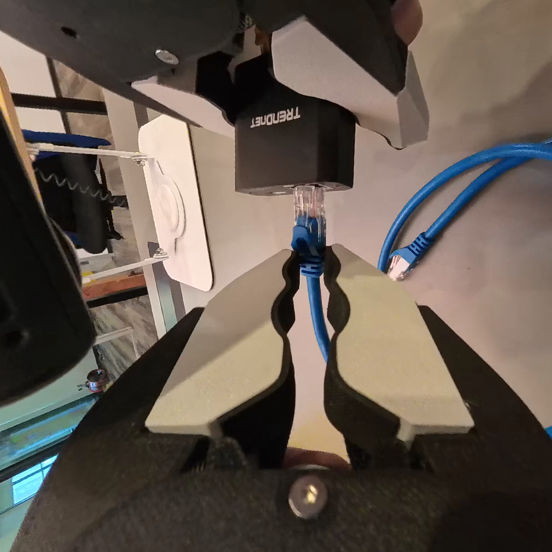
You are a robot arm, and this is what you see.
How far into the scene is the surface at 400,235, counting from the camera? roughly 0.196 m
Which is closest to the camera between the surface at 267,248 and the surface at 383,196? the surface at 383,196
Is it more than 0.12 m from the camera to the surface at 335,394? no
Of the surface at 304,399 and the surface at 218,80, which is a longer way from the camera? the surface at 304,399
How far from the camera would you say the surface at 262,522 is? roughly 0.047 m
